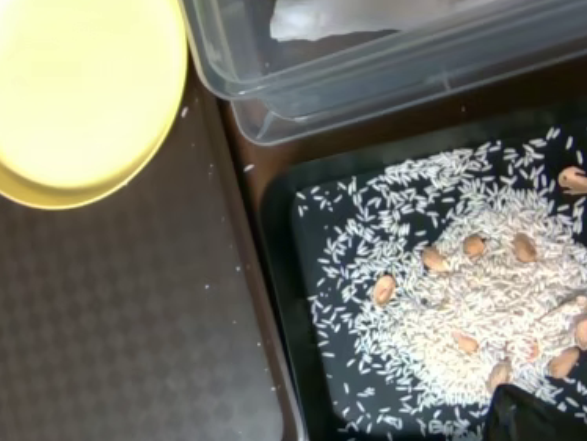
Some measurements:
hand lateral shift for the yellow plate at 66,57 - left: 113 mm
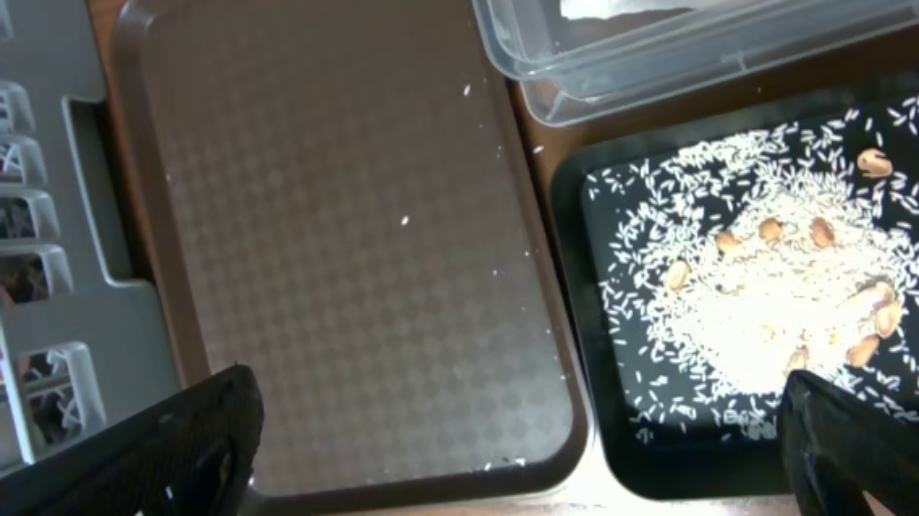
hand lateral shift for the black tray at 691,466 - right: 99 mm
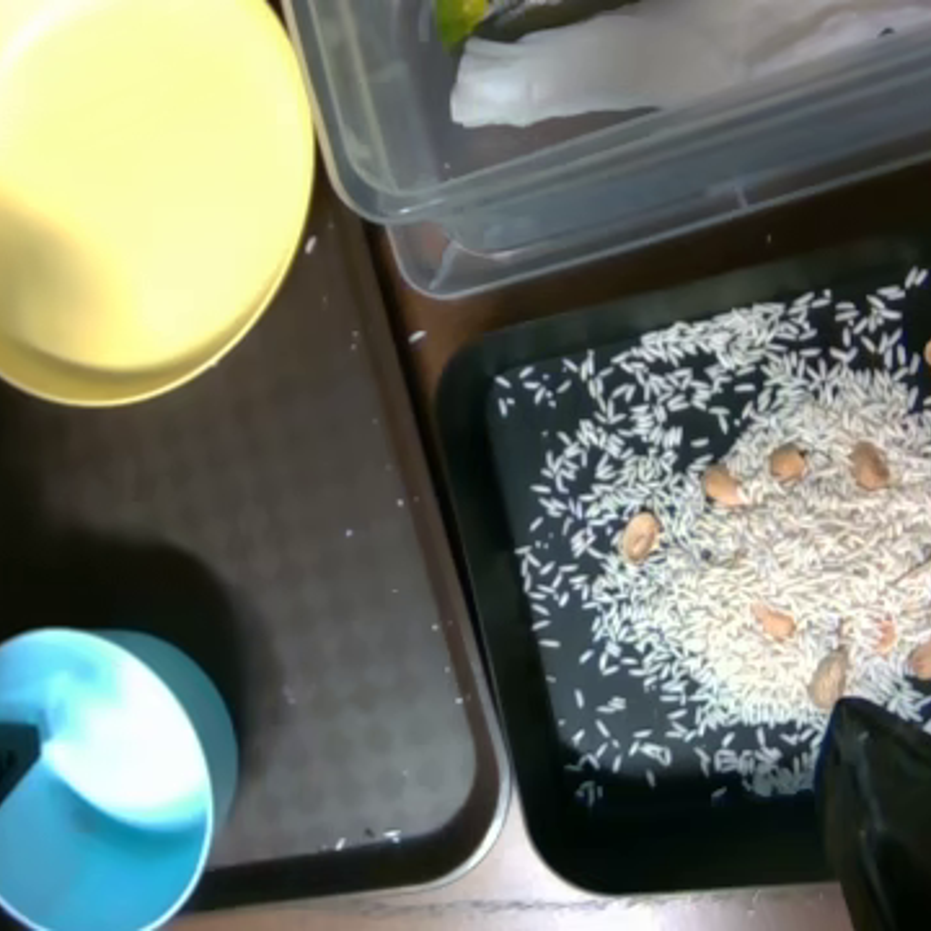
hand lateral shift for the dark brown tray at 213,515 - left: 75 mm
